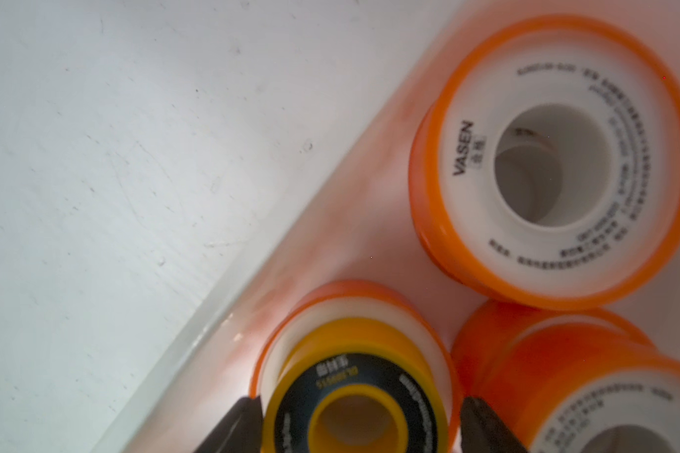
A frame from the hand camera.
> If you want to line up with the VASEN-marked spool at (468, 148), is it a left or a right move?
Looks like right.
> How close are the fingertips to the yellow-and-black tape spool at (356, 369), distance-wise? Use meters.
0.023 meters in a straight line.
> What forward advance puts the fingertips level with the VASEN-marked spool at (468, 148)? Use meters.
Still 0.023 meters.
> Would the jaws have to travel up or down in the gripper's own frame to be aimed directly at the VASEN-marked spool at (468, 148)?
The gripper should go up.
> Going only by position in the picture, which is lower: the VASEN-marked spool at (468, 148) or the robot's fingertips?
The robot's fingertips are lower in the picture.
